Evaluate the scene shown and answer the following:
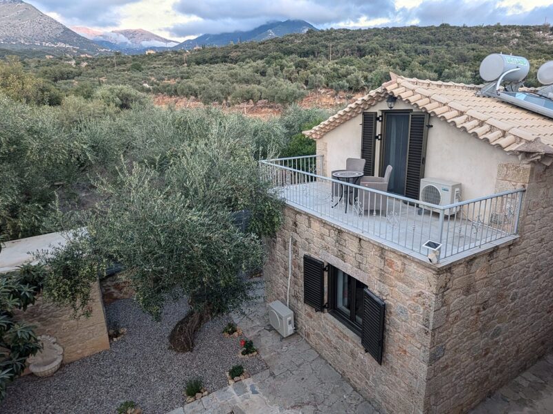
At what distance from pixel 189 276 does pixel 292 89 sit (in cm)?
2637

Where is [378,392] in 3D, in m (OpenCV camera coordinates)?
(2.08, 3.76, 6.85)

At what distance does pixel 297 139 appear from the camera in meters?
16.8

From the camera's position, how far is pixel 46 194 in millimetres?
11237

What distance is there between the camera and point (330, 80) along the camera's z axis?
34379mm

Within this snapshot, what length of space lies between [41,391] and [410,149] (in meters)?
10.2

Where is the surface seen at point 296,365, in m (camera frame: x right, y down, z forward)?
(0.50, 3.90, 8.39)

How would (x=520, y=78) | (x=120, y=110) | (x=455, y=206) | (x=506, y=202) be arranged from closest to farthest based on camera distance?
(x=455, y=206) < (x=506, y=202) < (x=520, y=78) < (x=120, y=110)

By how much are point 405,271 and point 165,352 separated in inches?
259

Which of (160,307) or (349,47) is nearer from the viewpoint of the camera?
(160,307)

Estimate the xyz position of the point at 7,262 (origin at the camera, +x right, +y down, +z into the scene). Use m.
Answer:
(-6.16, 1.27, 8.03)

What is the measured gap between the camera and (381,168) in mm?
9261

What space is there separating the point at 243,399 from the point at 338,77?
1305 inches

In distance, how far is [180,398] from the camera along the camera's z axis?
7.57 metres

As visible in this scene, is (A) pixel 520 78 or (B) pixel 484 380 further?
(A) pixel 520 78

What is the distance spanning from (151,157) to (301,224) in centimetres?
784

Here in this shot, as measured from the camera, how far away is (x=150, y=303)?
6.92 meters

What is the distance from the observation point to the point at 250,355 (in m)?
8.74

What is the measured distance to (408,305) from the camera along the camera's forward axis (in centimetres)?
579

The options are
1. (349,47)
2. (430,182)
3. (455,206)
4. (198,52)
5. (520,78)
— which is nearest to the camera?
(455,206)

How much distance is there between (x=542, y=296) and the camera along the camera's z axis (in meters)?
7.31

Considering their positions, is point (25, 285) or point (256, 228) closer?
point (25, 285)

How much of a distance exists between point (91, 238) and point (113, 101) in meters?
20.9
